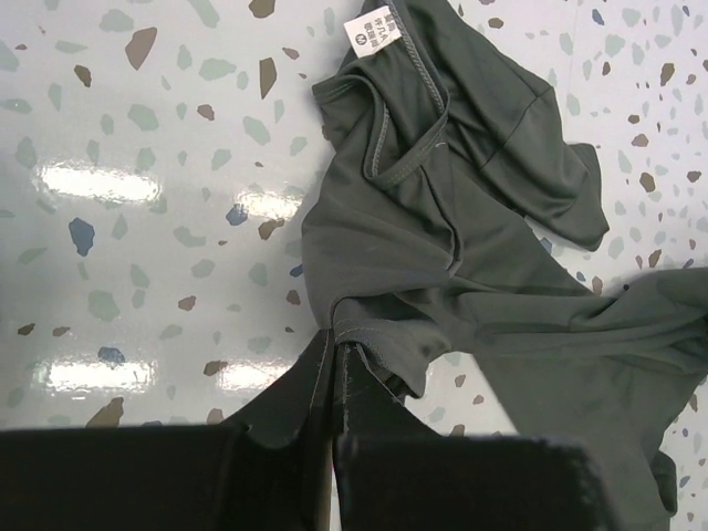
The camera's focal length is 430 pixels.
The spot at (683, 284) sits 0.365 m from the camera.
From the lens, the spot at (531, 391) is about 0.352 m away.
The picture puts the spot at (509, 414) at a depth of 0.350 m.
